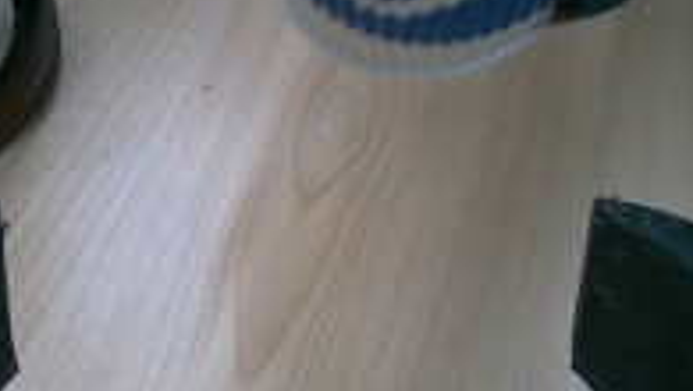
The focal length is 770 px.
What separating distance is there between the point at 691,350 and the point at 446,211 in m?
0.151

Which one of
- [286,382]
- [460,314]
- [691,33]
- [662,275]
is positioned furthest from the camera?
[691,33]

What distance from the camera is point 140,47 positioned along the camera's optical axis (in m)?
0.244

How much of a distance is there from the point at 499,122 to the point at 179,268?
11.5 centimetres

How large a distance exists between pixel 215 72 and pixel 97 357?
0.100m

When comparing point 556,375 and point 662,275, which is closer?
point 662,275

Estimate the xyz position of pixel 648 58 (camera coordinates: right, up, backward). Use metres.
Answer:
(0.102, 0.047, -0.287)

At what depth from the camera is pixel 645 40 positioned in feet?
0.957

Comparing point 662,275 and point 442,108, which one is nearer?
point 662,275

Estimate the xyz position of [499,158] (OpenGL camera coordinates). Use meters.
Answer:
(0.046, 0.012, -0.251)

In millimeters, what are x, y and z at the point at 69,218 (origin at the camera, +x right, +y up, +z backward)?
(-78, -7, -207)

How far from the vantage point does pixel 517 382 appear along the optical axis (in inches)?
8.37

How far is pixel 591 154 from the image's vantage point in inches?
10.19

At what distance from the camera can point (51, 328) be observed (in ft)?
0.626

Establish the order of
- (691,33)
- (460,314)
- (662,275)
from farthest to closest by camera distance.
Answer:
1. (691,33)
2. (460,314)
3. (662,275)

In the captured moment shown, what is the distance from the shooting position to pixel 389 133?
0.247m

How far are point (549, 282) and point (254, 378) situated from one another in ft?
0.294

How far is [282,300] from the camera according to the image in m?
0.210

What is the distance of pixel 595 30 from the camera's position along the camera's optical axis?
0.289 metres

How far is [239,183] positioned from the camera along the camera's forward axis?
22.6 centimetres

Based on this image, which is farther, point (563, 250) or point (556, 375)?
point (563, 250)

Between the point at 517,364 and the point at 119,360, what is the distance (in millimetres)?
105
